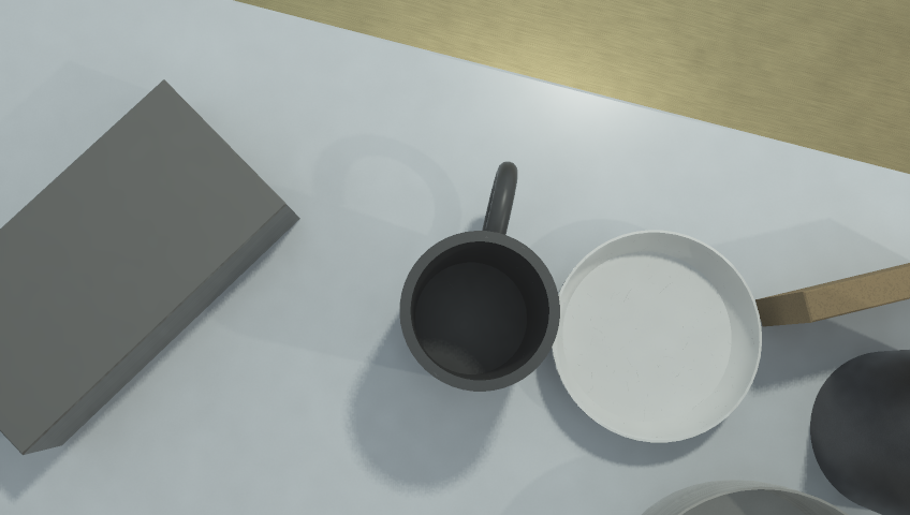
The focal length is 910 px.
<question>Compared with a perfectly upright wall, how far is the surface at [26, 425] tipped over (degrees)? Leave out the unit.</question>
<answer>90</answer>
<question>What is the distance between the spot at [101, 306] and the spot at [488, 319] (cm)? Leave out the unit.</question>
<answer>19.5</answer>
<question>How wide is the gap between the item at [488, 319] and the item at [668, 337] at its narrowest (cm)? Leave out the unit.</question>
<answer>0.6</answer>
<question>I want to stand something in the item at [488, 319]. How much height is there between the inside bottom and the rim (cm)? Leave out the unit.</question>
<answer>8.4</answer>
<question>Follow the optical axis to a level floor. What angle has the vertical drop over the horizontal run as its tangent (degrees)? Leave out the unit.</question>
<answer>84</answer>
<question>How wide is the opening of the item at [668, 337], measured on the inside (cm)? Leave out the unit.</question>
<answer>10.7</answer>
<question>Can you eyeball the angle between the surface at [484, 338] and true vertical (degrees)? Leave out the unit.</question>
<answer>90</answer>
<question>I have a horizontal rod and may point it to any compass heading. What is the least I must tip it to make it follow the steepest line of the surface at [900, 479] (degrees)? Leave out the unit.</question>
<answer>89</answer>
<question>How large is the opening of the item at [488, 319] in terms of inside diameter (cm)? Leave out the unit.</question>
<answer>6.2</answer>
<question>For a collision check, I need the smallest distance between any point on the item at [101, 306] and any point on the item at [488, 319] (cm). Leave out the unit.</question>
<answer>7.2</answer>
